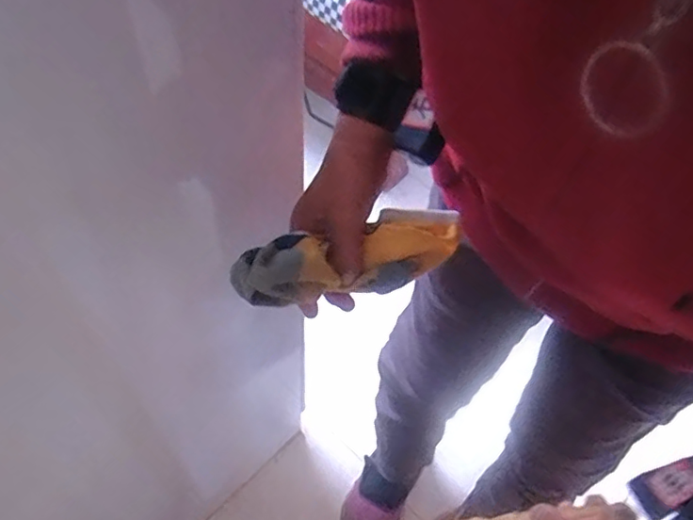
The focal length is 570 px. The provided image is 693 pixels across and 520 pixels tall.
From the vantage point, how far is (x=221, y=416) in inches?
38.21

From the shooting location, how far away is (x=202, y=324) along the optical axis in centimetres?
90.7

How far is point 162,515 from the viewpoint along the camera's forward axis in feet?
2.918

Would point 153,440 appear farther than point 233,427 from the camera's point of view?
No

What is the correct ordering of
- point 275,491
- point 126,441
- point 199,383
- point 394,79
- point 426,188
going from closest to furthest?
point 394,79 → point 426,188 → point 126,441 → point 199,383 → point 275,491

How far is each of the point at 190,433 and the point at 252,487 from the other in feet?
0.569

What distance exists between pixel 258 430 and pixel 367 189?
0.723m

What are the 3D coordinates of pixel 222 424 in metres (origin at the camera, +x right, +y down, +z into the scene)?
(-0.210, 0.278, 0.971)

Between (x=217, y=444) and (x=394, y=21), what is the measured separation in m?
0.787

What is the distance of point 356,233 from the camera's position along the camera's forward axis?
422 millimetres

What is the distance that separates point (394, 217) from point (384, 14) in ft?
0.466

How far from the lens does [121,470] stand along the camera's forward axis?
82.2cm

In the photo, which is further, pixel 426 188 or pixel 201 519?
pixel 201 519

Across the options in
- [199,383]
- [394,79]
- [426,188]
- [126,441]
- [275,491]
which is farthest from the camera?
[275,491]

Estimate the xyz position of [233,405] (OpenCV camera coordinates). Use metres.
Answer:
(-0.196, 0.251, 0.988)

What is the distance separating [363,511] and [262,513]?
0.179 meters

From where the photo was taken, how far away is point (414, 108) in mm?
393

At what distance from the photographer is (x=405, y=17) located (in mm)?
381

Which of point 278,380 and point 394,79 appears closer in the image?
point 394,79

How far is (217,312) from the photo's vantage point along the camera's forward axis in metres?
0.932

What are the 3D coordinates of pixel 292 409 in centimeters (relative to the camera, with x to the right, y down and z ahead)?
(-10.2, 28.2, 108.3)

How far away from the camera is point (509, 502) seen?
35.66 inches

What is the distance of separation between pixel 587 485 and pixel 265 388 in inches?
21.66
